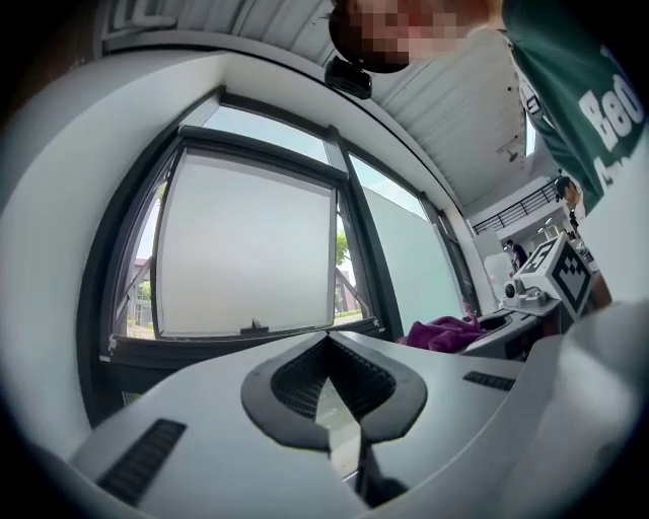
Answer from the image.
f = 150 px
How far away does the cloth at pixel column 446, row 334 sit from the point where this was shot? A rough figure will do.
The cloth at pixel column 446, row 334 sits about 115 mm away.
Estimate the true distance between pixel column 405, row 289 and the cloth at pixel column 446, row 334. A rough figure will do.
My estimate is 859 mm.
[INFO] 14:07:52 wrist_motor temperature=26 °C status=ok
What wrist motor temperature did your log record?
26 °C
Pixel column 379, row 179 from pixel column 282, row 231, distance? A rough figure will do.
They're about 1174 mm apart.
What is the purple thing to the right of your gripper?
A crumpled cloth.
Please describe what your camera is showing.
A fisheye view past a dark gripper shows a bright room with large black-framed windows, a purple cloth, a person in a green shirt leaning in at the upper right, and others in the background.
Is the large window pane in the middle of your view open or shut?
It is tilted open.
